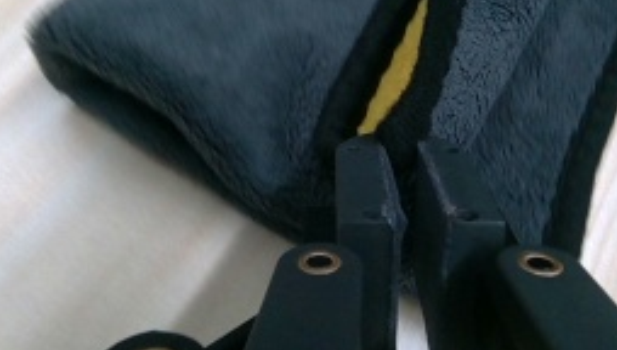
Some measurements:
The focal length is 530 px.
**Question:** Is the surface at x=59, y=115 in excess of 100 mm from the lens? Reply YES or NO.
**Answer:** YES

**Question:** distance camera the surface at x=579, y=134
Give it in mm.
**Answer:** Around 163 mm

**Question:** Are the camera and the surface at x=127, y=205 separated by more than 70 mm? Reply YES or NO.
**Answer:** YES

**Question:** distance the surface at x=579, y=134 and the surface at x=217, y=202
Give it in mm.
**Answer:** Around 115 mm

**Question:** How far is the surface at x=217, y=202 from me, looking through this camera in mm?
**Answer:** Around 139 mm

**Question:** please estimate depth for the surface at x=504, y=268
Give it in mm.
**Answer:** Around 68 mm

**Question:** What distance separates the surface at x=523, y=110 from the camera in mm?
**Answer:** Around 161 mm

